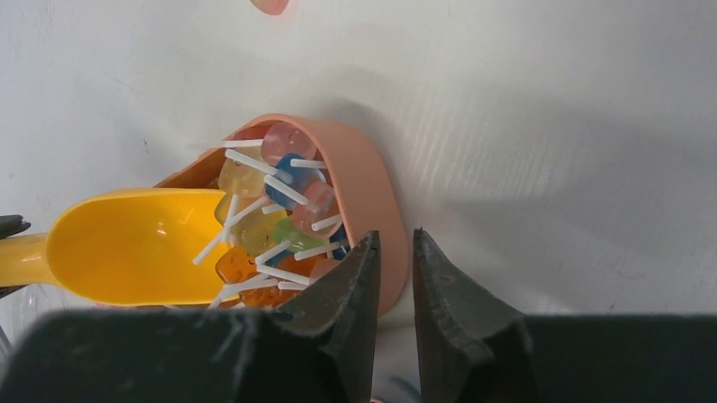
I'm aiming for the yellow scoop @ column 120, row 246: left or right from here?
Left.
